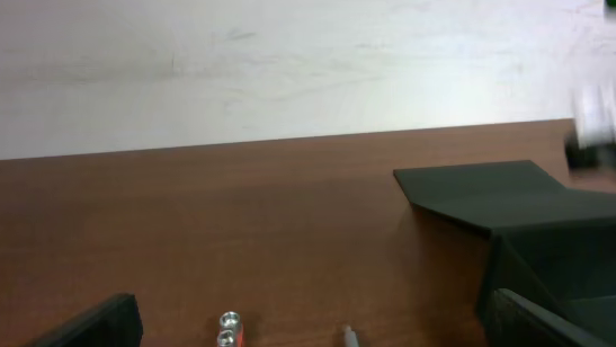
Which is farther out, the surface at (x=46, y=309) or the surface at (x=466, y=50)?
The surface at (x=466, y=50) is farther.
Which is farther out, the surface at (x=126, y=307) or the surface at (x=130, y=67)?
The surface at (x=130, y=67) is farther.
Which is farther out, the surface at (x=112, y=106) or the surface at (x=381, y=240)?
The surface at (x=112, y=106) is farther.
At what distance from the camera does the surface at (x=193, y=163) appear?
It's roughly 56.1 centimeters from the lens.
